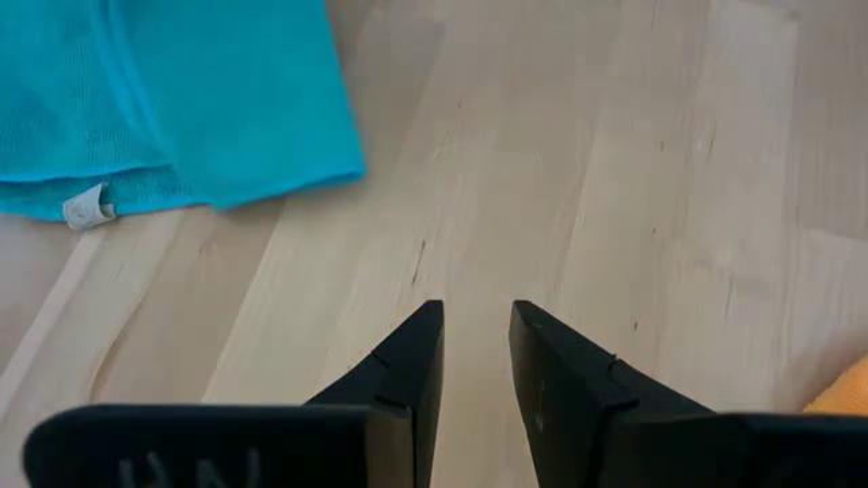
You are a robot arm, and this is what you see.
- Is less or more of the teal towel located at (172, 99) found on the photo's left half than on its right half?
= more
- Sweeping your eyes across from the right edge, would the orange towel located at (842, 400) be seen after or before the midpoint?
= before
